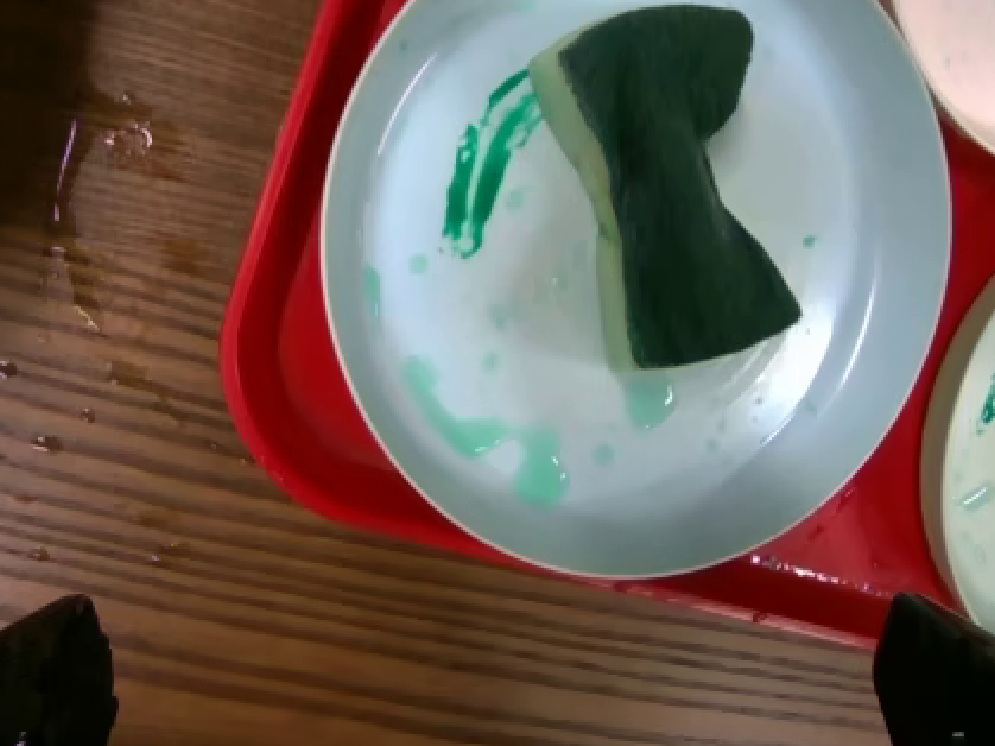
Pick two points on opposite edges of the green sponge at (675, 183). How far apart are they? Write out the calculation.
True size ≈ 8.8 cm
Edges: (630, 12), (721, 354)
Apparent size = √((721 - 630)² + (354 - 12)²) = 354 px
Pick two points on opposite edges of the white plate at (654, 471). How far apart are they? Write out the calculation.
True size ≈ 18.2 cm
Edges: (324, 256), (946, 256)
Apparent size = 946 - 324 = 622 px
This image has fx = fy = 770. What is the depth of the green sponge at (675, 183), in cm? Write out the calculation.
Distance from the camera = focal length × true size / apparent size = 770 × 8.8 / 354 = 19.1 cm
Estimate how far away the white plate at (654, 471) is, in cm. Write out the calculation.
Distance from the camera = focal length × true size / apparent size = 770 × 18.2 / 622 = 22.5 cm
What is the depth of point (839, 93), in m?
0.230
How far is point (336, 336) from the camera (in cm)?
20.0
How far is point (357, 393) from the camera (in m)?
0.202
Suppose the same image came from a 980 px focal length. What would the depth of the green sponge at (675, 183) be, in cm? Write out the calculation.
Distance from the camera = focal length × true size / apparent size = 980 × 8.8 / 354 = 24.4 cm
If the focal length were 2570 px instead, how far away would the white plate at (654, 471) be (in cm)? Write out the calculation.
Distance from the camera = focal length × true size / apparent size = 2570 × 18.2 / 622 = 75.2 cm
